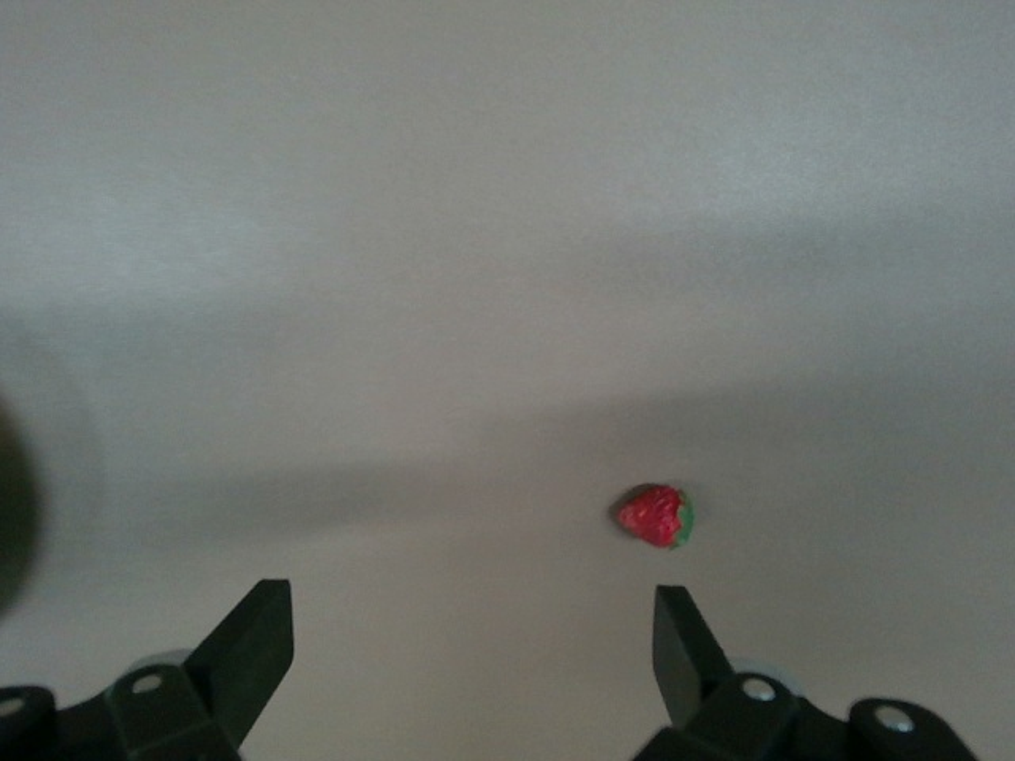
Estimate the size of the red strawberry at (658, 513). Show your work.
Physical size ≈ 3.3 cm
Endpoints: (630, 500), (691, 530)
Size in the image = √((691 − 630)² + (530 − 500)²) = 68 px
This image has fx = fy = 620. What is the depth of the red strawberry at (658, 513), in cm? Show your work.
Depth = focal length × physical size ÷ size in the image = 620 × 3.3 ÷ 68 = 30.1 cm
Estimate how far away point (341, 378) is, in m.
0.30
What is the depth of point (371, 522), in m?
0.32
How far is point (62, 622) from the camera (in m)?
0.32
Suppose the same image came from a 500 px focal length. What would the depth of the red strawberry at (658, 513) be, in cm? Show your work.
Depth = focal length × physical size ÷ size in the image = 500 × 3.3 ÷ 68 = 24.3 cm
